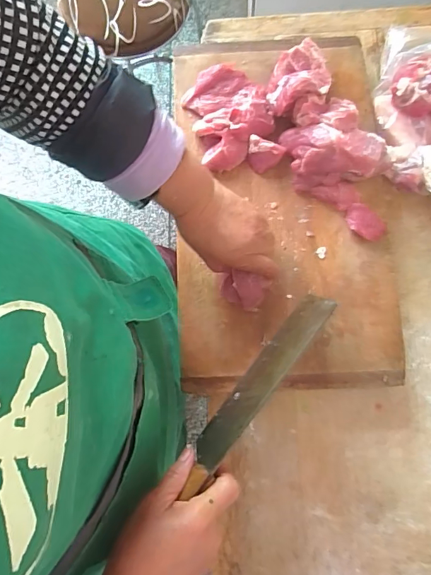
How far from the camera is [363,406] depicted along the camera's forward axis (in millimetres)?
506

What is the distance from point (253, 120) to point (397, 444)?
40.4cm

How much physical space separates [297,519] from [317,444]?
0.081 meters

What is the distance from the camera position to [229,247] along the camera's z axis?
41.7 cm

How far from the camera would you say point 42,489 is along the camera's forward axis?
0.202m

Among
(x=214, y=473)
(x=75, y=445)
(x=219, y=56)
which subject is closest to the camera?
(x=75, y=445)

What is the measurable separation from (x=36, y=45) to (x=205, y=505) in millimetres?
351

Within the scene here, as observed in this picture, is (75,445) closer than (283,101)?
Yes

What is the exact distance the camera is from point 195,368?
1.558ft

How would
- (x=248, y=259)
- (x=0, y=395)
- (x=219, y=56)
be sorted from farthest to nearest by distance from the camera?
1. (x=219, y=56)
2. (x=248, y=259)
3. (x=0, y=395)

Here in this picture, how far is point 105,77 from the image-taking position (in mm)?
313

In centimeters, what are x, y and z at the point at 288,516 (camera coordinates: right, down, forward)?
(8.0, 24.6, 49.3)

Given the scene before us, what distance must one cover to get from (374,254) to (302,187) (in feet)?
0.367

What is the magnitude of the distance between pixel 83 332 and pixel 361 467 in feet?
1.251

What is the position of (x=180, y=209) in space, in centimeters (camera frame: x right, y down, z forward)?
(-3.3, -7.6, 40.3)

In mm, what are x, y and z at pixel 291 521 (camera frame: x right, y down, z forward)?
(84, 251, 493)

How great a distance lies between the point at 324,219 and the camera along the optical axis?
0.491 meters

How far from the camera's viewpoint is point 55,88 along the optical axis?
0.294 m

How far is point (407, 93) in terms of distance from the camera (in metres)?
0.492

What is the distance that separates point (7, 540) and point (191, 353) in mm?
303

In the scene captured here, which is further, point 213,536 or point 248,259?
point 248,259

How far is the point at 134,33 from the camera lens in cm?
90.8
